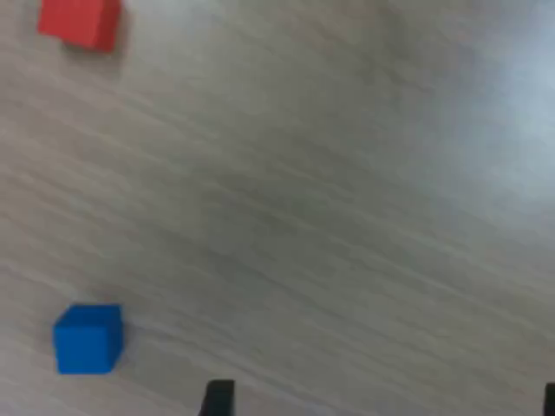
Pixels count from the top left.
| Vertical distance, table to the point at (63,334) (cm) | 2.6 |
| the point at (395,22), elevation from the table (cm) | 0.0 |
